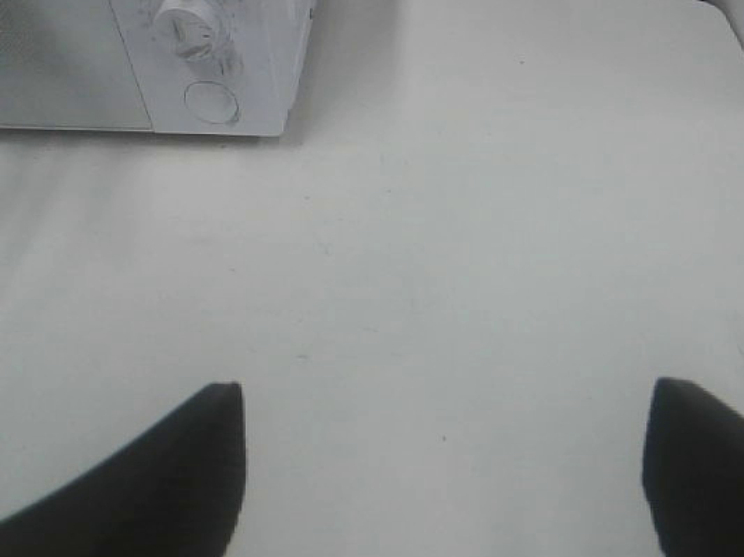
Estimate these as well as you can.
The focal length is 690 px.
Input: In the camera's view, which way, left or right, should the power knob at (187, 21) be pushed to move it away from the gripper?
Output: Left.
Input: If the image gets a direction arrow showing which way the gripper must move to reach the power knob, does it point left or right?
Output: Left.
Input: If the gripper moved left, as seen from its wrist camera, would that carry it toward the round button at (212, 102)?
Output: Yes.
